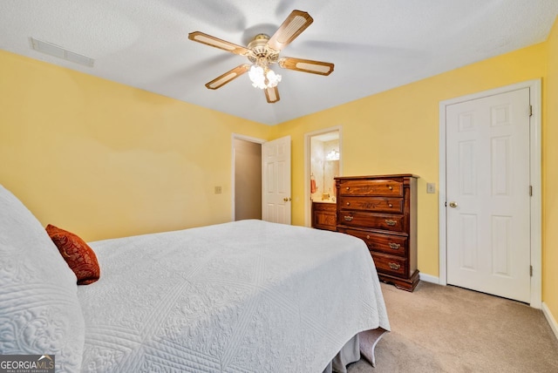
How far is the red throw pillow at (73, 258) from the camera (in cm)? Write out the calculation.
Edges: (51, 224), (87, 285)
Actual size ≈ 32.5 cm
Size in the image = √((87 - 51)² + (285 - 224)²) = 71 px
Focal length ≈ 210 px
Depth = focal length × actual size / size in the image = 210 × 32.5 / 71 = 96.1 cm
